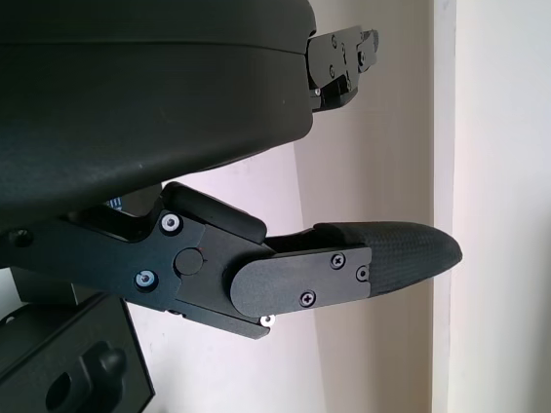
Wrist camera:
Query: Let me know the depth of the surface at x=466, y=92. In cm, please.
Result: 44.4 centimetres
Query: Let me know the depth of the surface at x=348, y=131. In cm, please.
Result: 47.8 centimetres
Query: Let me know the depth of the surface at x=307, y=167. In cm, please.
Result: 50.8 centimetres
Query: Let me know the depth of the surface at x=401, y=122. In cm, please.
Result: 45.6 centimetres
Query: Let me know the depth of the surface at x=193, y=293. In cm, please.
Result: 8.3 centimetres
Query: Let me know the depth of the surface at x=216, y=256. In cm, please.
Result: 8.3 centimetres
